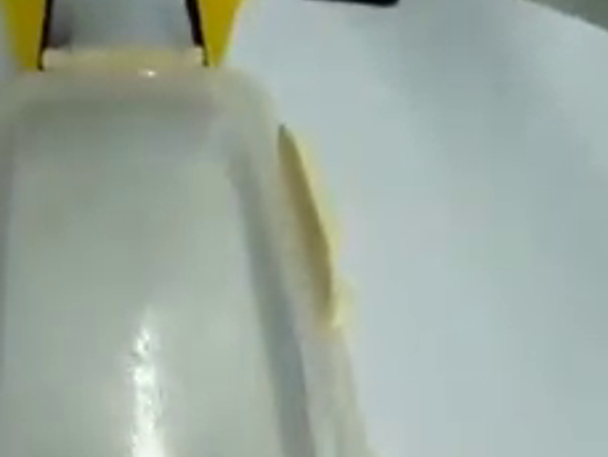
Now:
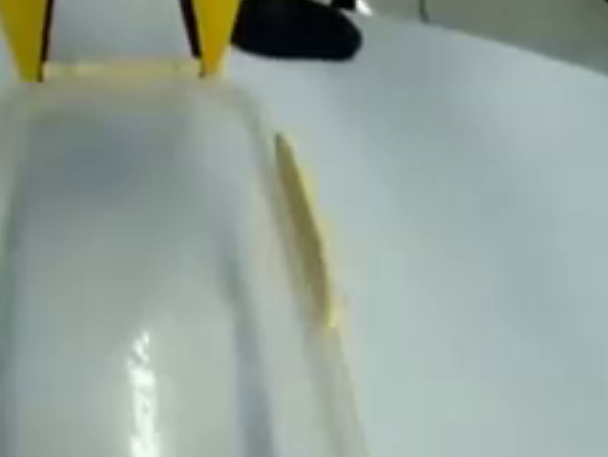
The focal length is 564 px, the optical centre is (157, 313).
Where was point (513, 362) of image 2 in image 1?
[576, 333]
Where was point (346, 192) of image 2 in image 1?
[394, 140]
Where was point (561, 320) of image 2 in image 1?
out of view
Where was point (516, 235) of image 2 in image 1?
[570, 197]
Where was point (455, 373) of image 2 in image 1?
[518, 342]
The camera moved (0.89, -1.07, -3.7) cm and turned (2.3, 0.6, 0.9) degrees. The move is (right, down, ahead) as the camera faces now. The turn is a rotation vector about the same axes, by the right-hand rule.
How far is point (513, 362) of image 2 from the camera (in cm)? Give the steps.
Match in image 1: (576, 333)
Lens distortion: too large to triangulate
Depth ≈ 24.6 cm
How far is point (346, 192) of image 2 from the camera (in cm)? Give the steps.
Match in image 1: (394, 140)
Lens distortion: too large to triangulate
Depth ≈ 29.6 cm
